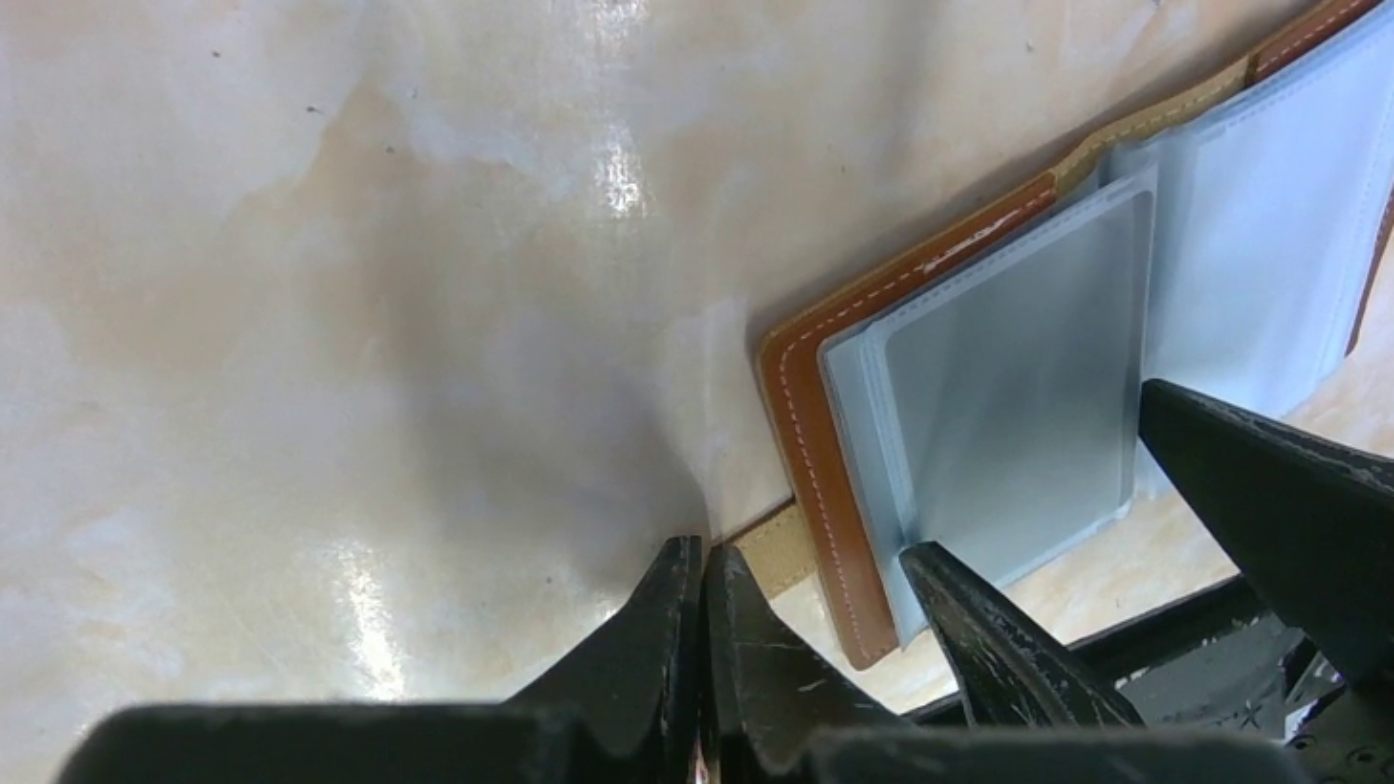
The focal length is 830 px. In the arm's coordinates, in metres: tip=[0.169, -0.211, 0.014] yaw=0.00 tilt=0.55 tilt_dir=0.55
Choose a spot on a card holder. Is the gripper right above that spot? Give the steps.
Card holder: pixel (1268, 157)
Spot straight below the gripper: (690, 553)
Gap right in the picture ≈ 0.113 m
Gap up in the picture ≈ 0.062 m
Picture right, in the arm's axes = (cos(yaw), sin(yaw)) = (cos(0.00), sin(0.00)) = (1.000, 0.000)
Picture up, in the arm's axes = (-sin(yaw), cos(yaw)) = (0.000, 1.000)
Move = gap right × picture right + gap up × picture up = 0.113 × (1.000, 0.000) + 0.062 × (0.000, 1.000) = (0.113, 0.062) m
Target = tip + move = (0.169, -0.211) + (0.113, 0.062) = (0.282, -0.149) m
Distance to move = √(0.113² + 0.062²) = 0.129 m
Lined up (within 0.02 m)? 0.129 ≥ 0.02, so no
